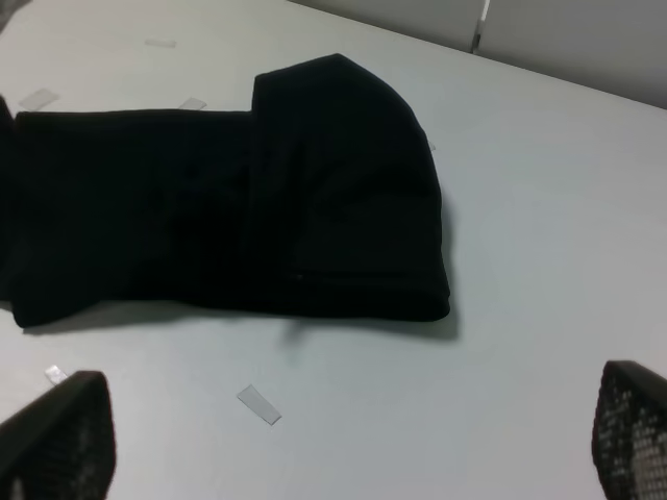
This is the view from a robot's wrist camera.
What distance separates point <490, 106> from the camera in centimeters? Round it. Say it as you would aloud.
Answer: Sixty-one centimetres
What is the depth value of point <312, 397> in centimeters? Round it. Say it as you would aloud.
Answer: Forty centimetres
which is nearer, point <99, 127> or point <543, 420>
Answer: Point <543, 420>
